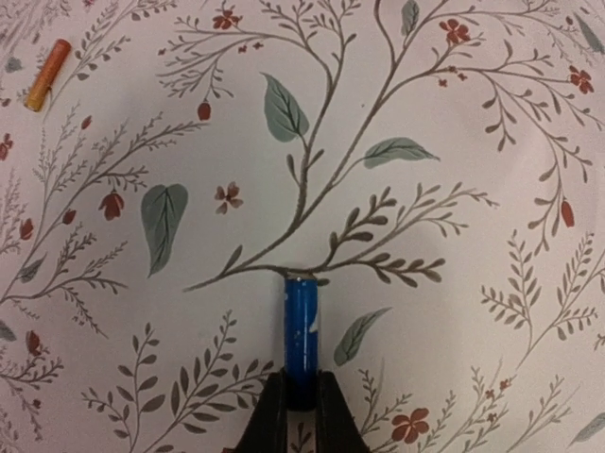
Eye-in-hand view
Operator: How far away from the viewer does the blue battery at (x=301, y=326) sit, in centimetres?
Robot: About 9.4 cm
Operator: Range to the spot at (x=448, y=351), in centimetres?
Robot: About 9.5 cm
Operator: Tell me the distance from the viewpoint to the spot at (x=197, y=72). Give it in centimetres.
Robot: About 12.2 cm
